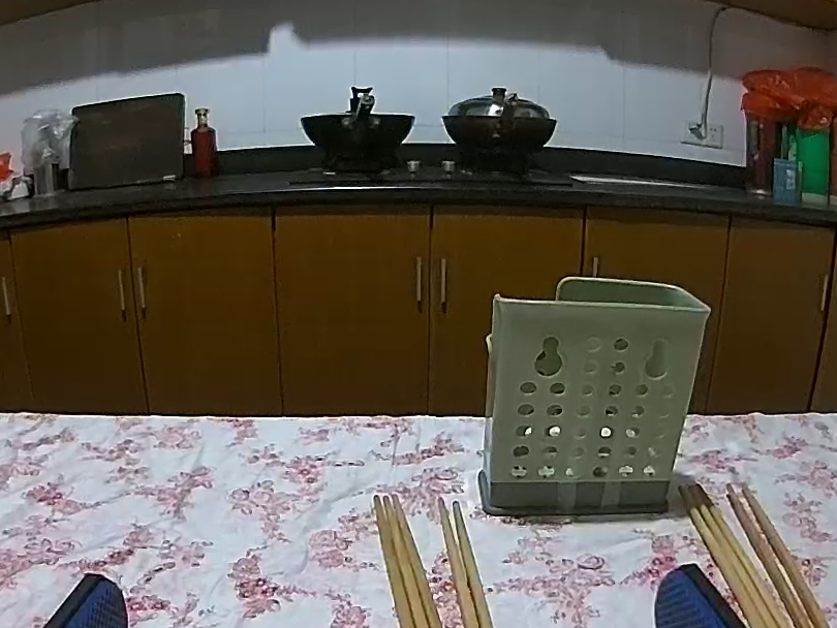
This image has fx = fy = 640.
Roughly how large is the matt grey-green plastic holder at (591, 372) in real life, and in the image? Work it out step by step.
Physical size ≈ 15.2 cm
Edges: (588, 512), (601, 279)
Apparent size = sqrt((601 - 588)^2 + (512 - 279)^2) = 233 px
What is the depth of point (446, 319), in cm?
154.0
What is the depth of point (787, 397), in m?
1.61
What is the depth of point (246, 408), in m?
1.62
